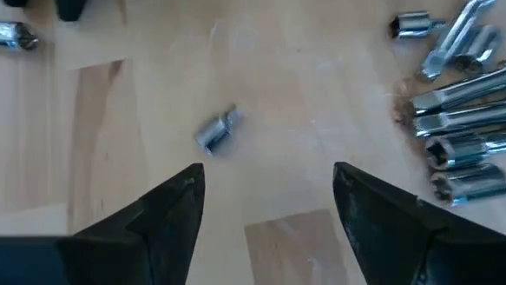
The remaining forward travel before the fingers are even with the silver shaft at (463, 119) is 0.035 metres.
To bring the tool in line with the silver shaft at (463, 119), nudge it right.
